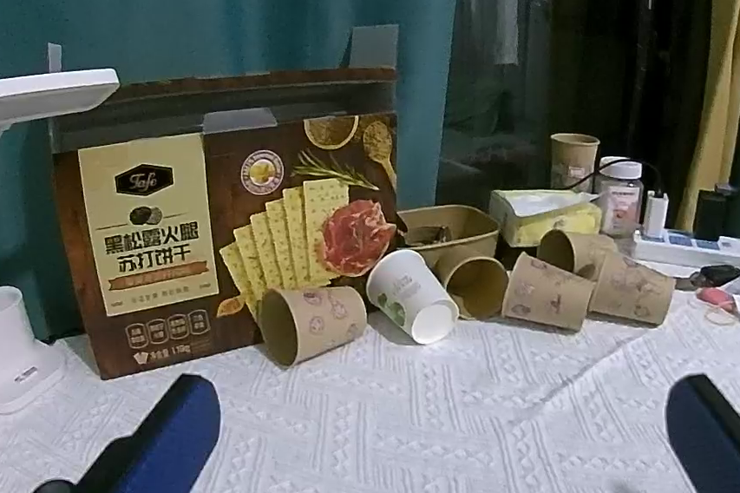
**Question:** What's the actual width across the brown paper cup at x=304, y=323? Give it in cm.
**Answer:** 6.2

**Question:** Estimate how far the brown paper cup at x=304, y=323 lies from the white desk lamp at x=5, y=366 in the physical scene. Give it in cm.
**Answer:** 30.8

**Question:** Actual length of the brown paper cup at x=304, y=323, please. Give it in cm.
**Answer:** 10.4

